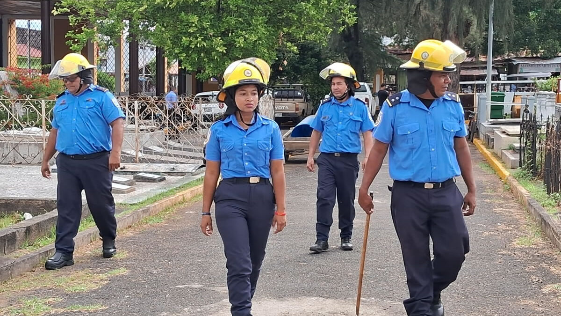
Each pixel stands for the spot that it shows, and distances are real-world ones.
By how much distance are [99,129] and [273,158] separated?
253cm

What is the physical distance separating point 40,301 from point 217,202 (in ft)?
6.27

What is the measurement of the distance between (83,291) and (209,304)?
1155mm

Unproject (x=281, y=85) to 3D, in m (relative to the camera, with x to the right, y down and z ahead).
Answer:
(0.03, -3.25, 32.16)

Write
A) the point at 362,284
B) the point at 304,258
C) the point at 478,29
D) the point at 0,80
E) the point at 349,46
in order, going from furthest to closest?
the point at 349,46 > the point at 478,29 > the point at 0,80 > the point at 304,258 > the point at 362,284

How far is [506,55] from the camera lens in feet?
138

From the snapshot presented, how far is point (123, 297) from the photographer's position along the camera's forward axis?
587cm

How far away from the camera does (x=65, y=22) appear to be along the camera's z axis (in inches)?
1166

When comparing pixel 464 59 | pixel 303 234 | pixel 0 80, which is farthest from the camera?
pixel 0 80

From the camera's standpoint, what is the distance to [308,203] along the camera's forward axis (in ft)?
36.8

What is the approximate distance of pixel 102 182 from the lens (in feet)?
22.5

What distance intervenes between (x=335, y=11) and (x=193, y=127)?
5.40 meters

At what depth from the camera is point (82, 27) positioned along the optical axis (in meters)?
18.2

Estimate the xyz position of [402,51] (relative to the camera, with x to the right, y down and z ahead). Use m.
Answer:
(7.78, -6.78, 45.56)

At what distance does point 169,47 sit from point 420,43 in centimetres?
1117

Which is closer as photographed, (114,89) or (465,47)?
(114,89)

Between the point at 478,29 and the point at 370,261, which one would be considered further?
the point at 478,29

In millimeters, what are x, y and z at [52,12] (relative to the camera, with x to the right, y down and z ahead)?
(-6317, -4009, 19719)

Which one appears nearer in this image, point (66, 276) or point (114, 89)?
point (66, 276)

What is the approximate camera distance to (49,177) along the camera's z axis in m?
7.32

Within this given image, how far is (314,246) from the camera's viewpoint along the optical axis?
7473 millimetres

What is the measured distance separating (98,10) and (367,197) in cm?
1464

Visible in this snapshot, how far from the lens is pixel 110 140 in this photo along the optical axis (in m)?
6.95
